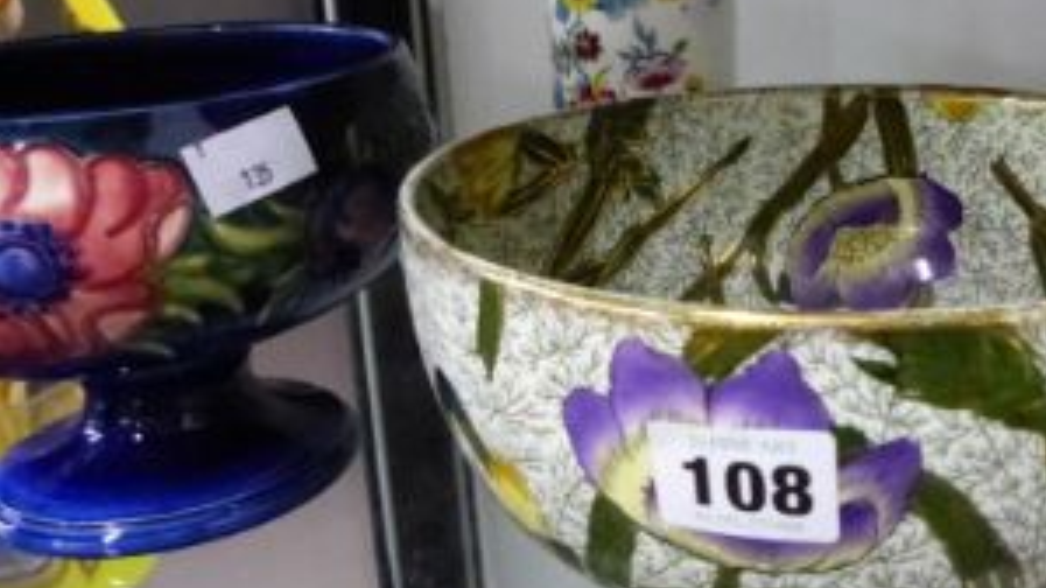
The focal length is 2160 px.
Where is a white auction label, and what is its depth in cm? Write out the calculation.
Position in the image: (746, 481)
Endpoints: (652, 463), (837, 498)
Span in pixels = sqrt((837 - 652)^2 + (498 - 463)^2) = 188 px
Real span: about 4.4 cm
Depth = focal length * real span / span in pixels = 2160 * 4.4 / 188 = 50.6 cm
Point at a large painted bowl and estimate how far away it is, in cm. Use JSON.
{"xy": [858, 355], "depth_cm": 49.1}
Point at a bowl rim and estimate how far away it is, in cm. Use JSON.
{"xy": [848, 313], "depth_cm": 49.0}
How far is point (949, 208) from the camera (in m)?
0.794
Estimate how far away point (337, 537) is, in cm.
76.4
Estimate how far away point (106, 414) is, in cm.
70.6
